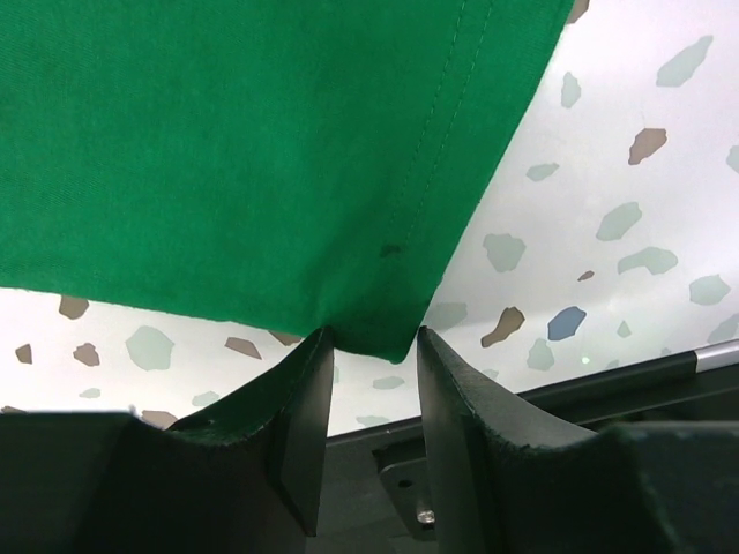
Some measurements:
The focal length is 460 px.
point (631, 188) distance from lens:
5.1in
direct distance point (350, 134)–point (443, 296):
2.4in
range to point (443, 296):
5.8in
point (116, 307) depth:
5.7in
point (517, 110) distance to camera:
4.5in
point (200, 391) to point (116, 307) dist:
1.8in
